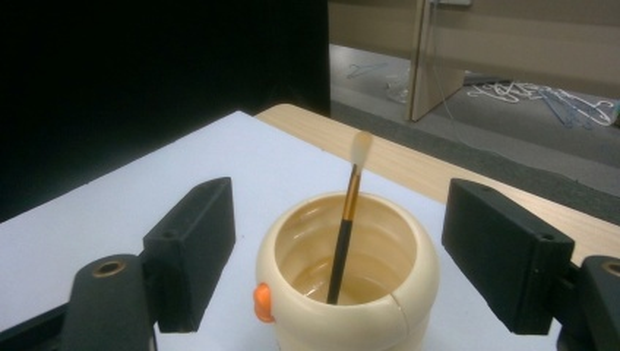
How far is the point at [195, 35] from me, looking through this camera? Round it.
~0.83 m
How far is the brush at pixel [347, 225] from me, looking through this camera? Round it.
~0.20 m
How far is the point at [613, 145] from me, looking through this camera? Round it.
~1.55 m
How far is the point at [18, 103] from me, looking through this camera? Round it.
~0.57 m
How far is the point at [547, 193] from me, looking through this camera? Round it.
~1.34 m
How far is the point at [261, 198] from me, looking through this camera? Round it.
~0.37 m
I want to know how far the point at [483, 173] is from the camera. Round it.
~1.47 m
